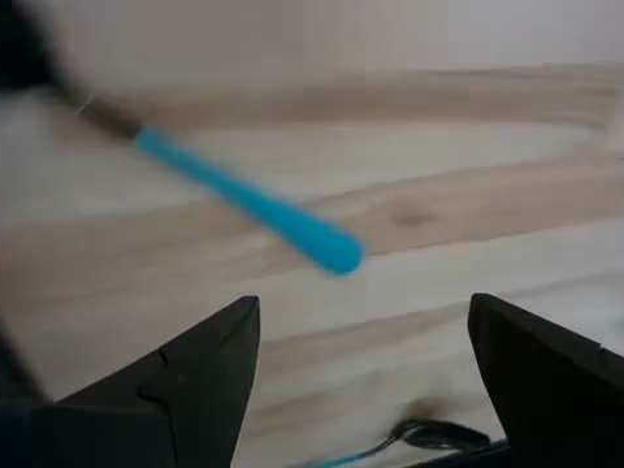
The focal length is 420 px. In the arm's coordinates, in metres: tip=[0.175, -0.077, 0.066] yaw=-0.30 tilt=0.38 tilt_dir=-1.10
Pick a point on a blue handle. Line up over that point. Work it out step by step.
Blue handle: at (254, 202)
Where the gripper would land: (297, 170)
Gap right in the image ≈ -0.019 m
Gap up in the image ≈ -0.012 m
Image right, in the arm's axes = (cos(yaw), sin(yaw)) = (cos(-0.30), sin(-0.30)) = (0.955, -0.296)
Image up, in the arm's axes = (-sin(yaw), cos(yaw)) = (0.296, 0.955)
Move = gap right · image right + gap up · image up = -0.019 · (0.955, -0.296) + (-0.012) · (0.296, 0.955) = (-0.022, -0.006) m
Target = tip + move = (0.175, -0.077) + (-0.022, -0.006) = (0.153, -0.083) m
Distance to move = √((-0.022)² + (-0.006)²) = 0.023 m
Lined up before the move (within 0.02 m)? 0.023 ≥ 0.02, so no
